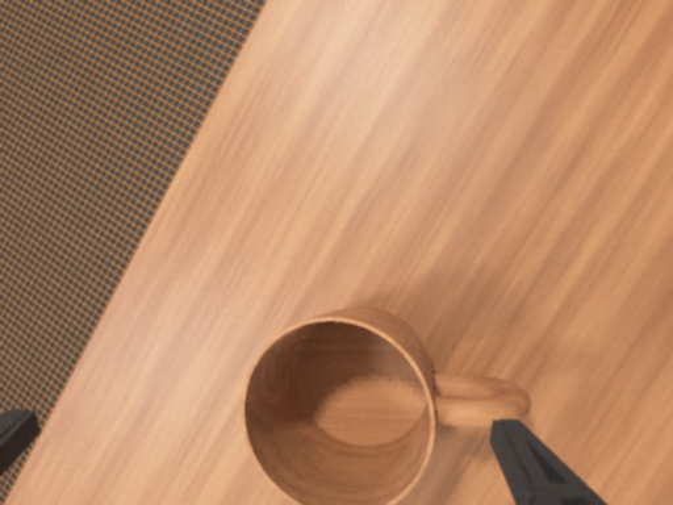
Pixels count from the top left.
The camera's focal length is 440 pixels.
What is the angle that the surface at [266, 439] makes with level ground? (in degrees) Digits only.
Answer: 89
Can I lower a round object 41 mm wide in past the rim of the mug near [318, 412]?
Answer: yes
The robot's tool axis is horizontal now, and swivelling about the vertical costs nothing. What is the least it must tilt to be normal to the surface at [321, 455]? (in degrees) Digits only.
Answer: 2
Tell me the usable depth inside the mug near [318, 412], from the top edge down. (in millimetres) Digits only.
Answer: 57
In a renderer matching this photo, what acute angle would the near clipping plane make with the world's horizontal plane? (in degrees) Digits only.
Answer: 13
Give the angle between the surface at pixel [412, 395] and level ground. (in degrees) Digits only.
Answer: 0
